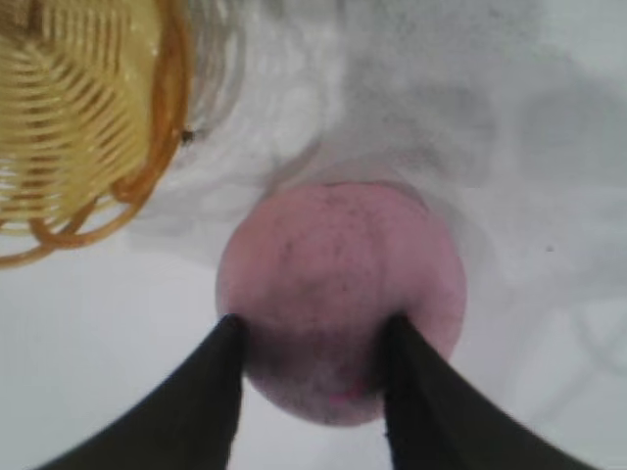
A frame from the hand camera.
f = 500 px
> dist pixel (262, 268) to pixel (270, 148)? Use cm. Round it.
4
> dist pixel (457, 439) to pixel (351, 365)? Use cm. Round it.
4
> dist pixel (198, 307) to pixel (409, 355)? Use cm. Round it.
9
> Can you tell how far pixel (198, 307) is from the camera? Use cm. Round it.
17
> Depth reading at pixel (442, 151)? Use cm. Round it.
13
> Pixel (409, 355) or pixel (457, 439), farther from camera?
pixel (409, 355)
> what is the distance from camera to pixel (270, 148) minus the distance to pixel (262, 268)
Use cm. Round it.
3
